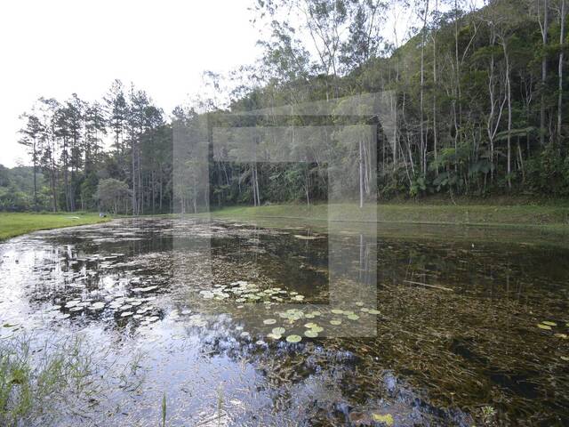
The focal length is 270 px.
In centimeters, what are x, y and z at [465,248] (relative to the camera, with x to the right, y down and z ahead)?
(474, 92, 718)

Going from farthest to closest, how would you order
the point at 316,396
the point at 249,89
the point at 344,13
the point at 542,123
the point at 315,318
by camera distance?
the point at 249,89 → the point at 344,13 → the point at 542,123 → the point at 315,318 → the point at 316,396

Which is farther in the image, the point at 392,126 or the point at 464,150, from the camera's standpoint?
the point at 392,126

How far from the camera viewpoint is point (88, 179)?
132 ft

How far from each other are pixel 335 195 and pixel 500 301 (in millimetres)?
20765

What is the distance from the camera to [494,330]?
8.93 ft

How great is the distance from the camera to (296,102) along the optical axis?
2184 centimetres

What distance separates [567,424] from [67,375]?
3.27m

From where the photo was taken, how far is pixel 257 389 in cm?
192

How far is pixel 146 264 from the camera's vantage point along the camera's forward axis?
19.1 feet

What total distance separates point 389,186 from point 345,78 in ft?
26.6

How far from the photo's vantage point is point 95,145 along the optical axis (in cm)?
4134

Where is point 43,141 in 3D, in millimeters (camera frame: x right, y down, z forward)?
(-32052, -9503, 36375)

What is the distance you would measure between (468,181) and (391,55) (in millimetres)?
9855

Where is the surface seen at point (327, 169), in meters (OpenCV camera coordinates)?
(3.61, -3.68, 22.91)

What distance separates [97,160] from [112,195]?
14558 millimetres

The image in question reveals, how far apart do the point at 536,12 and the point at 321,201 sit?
692 inches

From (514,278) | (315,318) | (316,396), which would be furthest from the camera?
(514,278)

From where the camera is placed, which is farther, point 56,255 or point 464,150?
point 464,150

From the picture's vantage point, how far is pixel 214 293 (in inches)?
156

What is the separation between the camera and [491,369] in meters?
2.09

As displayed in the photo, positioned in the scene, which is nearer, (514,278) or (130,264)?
(514,278)

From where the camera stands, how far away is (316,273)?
16.6 ft
